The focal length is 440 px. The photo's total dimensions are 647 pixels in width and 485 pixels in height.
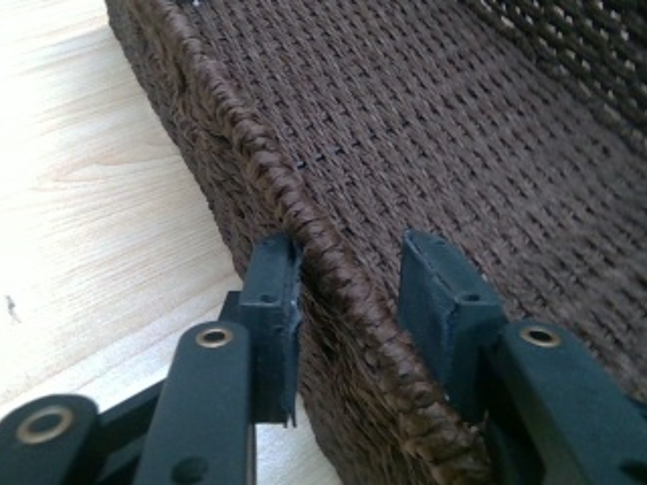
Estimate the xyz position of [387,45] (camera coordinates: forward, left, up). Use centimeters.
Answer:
(29.3, -4.2, 13.1)

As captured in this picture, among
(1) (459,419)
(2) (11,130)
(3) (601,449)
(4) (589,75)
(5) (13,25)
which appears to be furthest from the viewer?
(5) (13,25)

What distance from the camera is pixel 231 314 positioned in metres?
0.08

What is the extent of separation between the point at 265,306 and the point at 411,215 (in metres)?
0.16

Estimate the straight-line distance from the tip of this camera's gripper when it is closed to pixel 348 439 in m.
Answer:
0.05

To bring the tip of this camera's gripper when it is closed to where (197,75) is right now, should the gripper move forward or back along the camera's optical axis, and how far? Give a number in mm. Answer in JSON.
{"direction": "forward", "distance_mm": 33}

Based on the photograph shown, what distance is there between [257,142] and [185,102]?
87 mm

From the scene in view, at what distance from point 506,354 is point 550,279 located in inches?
6.39

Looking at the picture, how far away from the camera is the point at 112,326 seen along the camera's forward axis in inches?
7.56

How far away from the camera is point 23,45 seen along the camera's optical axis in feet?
0.96

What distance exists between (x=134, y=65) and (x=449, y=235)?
0.717ft

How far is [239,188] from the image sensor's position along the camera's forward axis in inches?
6.02

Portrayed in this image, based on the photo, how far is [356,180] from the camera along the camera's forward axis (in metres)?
0.23

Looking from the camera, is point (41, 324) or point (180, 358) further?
point (41, 324)

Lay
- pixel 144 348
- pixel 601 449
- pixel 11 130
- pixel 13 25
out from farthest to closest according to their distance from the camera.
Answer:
pixel 13 25, pixel 11 130, pixel 144 348, pixel 601 449

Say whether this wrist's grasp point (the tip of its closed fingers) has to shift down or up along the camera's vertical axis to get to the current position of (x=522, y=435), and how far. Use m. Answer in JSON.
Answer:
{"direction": "down", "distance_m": 0.020}

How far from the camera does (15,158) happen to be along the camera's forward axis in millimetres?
238

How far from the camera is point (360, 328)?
0.276 ft

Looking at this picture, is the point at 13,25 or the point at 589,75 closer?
the point at 589,75

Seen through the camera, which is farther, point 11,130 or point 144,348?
point 11,130

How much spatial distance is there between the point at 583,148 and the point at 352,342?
0.774 feet

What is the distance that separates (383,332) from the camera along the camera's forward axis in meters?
0.08

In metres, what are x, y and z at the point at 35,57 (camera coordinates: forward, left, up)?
(0.286, 0.195, 0.125)

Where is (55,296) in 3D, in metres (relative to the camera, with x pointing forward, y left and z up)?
(0.197, 0.124, -0.025)

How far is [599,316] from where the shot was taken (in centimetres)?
20.2

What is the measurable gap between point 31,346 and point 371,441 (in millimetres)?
163

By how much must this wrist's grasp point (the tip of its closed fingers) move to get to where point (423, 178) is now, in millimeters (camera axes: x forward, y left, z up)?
(124, -49, 42)
